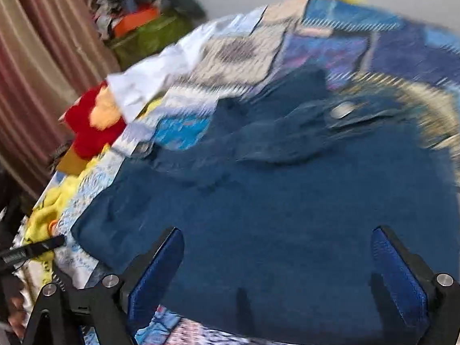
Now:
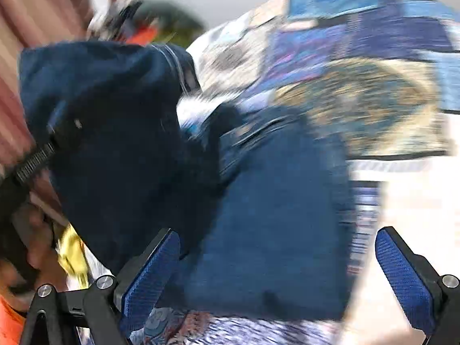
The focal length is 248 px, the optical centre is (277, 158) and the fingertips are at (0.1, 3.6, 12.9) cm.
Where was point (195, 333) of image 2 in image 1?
out of view
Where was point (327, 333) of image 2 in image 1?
out of view
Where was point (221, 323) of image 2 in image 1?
out of view
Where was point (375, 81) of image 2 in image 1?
[400, 104]
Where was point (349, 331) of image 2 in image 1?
out of view
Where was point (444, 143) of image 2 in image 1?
out of view
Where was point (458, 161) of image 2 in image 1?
out of view
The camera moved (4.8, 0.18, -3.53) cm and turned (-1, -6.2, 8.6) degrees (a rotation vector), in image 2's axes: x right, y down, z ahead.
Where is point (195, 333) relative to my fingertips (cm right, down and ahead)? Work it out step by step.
Same point in image 1: out of view, so can't triangulate
Estimated depth ≈ 21.2 cm
Right of the camera ≈ -9.0 cm
Down from the camera ≈ 19.3 cm
From the fingertips = (right, down, depth) - fingertips = (-9.0, 19.3, 21.2) - (0.1, 3.6, 12.9) = (-9.1, 15.7, 8.3) cm
Is that point where the fingertips would close? no
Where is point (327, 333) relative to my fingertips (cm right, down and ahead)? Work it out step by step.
Same point in image 1: out of view, so can't triangulate
Estimated depth ≈ 16.8 cm
Right of the camera ≈ 4.3 cm
Down from the camera ≈ 14.8 cm
From the fingertips = (right, down, depth) - fingertips = (4.3, 14.8, 16.8) - (0.1, 3.6, 12.9) = (4.2, 11.2, 3.9) cm
Is that point where the fingertips would close? no
